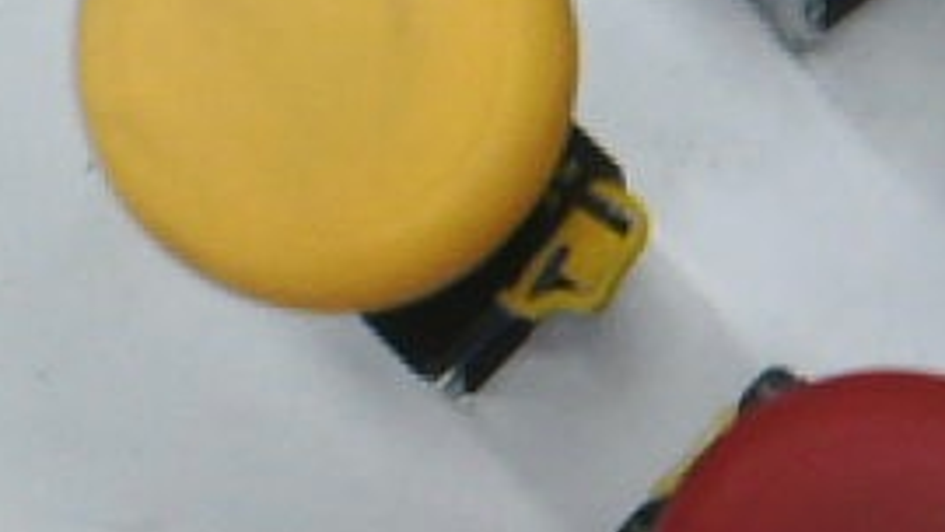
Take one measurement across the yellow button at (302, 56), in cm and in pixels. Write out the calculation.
Actual span ~ 3.7 cm
Edge pixels: (78, 56), (579, 56)
Span in the image = 579 - 78 = 501 px
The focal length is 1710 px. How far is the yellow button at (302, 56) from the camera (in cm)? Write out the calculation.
Depth = focal length * actual span / span in the image = 1710 * 3.7 / 501 = 12.6 cm
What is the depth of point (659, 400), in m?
0.20
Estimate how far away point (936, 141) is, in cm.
20.5
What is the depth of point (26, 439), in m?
0.20
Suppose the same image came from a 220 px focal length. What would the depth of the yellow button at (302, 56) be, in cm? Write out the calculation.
Depth = focal length * actual span / span in the image = 220 * 3.7 / 501 = 1.6 cm
